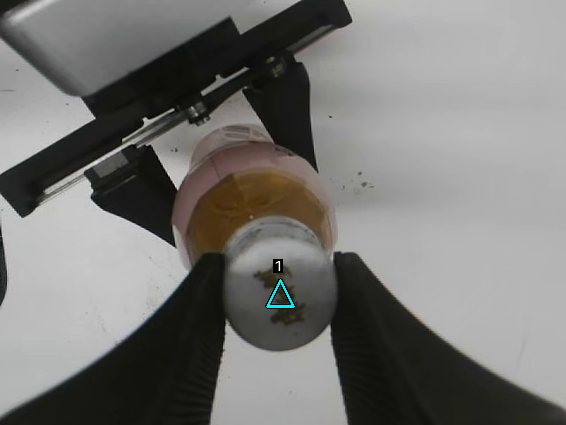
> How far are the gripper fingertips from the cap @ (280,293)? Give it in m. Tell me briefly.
Straight-line range from the fingertips to the cap @ (280,293): 0.022 meters.
